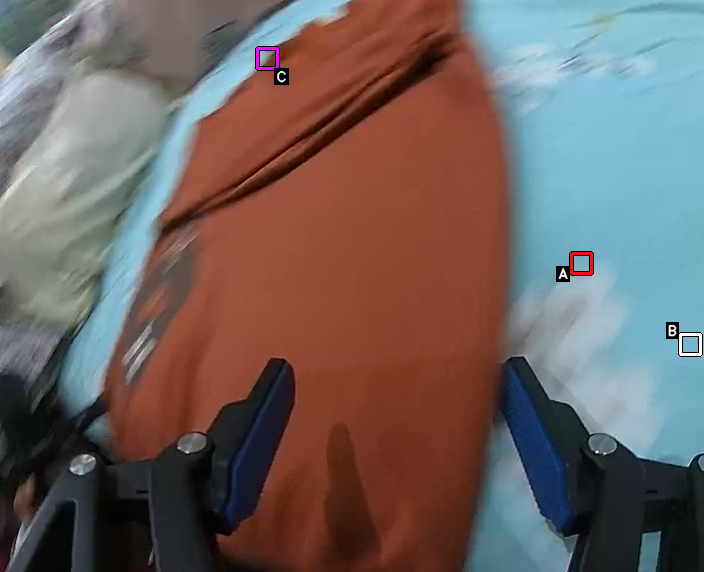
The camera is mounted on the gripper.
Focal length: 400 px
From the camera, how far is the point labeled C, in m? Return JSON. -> {"value_m": 0.501}
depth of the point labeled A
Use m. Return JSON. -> {"value_m": 0.115}
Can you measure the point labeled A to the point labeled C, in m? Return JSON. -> {"value_m": 0.539}
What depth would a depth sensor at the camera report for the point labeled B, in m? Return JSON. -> {"value_m": 0.078}
